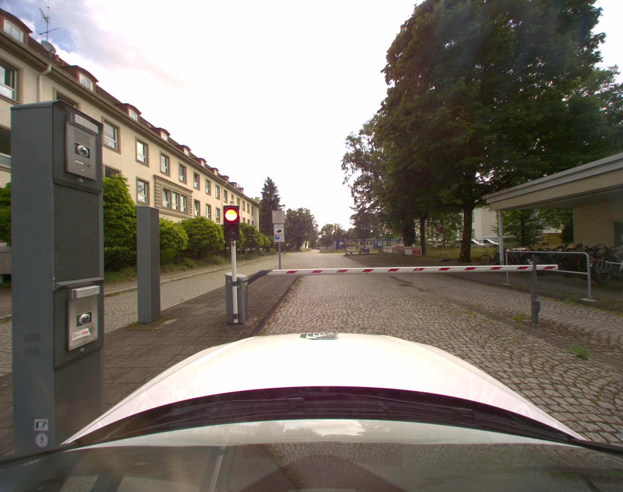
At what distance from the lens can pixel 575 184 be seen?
26.1 feet

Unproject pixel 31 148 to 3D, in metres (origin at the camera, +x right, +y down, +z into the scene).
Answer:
(-1.60, -0.53, 1.31)

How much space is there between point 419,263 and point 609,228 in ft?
33.2

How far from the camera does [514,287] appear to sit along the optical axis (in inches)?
299

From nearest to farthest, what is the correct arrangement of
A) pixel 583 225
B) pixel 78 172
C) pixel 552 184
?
1. pixel 78 172
2. pixel 552 184
3. pixel 583 225

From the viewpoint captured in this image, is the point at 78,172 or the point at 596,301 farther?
the point at 596,301

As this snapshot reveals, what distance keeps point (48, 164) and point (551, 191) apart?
42.3ft

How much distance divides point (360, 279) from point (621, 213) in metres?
11.3

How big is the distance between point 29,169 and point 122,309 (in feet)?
21.8

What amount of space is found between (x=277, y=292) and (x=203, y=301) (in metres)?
2.06

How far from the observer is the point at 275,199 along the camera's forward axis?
177 ft

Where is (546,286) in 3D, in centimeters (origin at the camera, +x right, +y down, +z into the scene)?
(725, 131, 732)

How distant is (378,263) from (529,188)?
12736mm

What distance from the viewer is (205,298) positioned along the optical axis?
6.57 metres

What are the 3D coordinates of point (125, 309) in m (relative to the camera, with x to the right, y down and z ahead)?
(-5.27, 1.77, 6.45)

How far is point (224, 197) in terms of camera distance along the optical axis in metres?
38.3

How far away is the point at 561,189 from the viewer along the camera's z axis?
8401 millimetres

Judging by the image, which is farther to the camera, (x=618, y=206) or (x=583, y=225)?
(x=583, y=225)

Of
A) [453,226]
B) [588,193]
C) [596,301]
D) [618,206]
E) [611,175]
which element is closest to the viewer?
[596,301]

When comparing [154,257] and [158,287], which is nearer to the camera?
[158,287]

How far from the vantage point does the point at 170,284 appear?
38.5ft

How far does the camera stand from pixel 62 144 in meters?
1.32

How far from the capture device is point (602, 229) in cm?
1058
